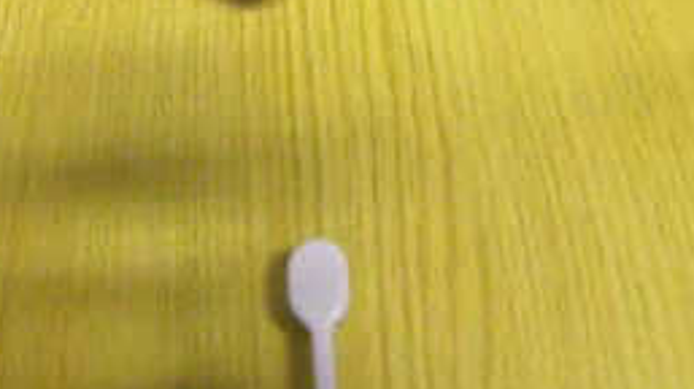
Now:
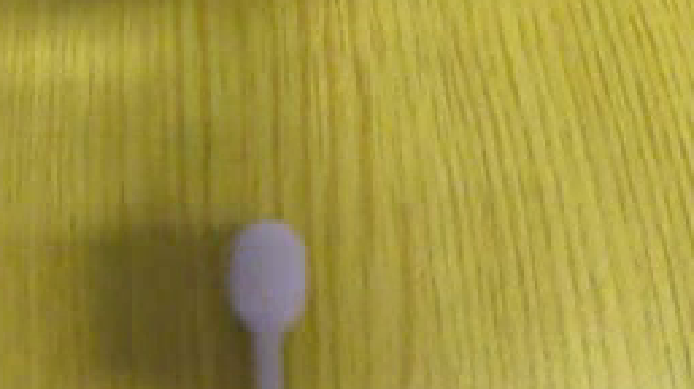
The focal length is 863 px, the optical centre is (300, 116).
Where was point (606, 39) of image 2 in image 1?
[644, 101]
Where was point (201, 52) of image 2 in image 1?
[312, 115]
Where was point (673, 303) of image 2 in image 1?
out of view
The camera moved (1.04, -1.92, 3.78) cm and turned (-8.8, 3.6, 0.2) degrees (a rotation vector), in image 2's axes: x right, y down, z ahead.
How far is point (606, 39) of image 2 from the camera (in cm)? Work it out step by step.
Same point in image 1: (644, 101)
Lens distortion: too large to triangulate
Depth ≈ 18.6 cm
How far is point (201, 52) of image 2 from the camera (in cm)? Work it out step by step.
Same point in image 1: (312, 115)
Lens distortion: too large to triangulate
Depth ≈ 18.6 cm
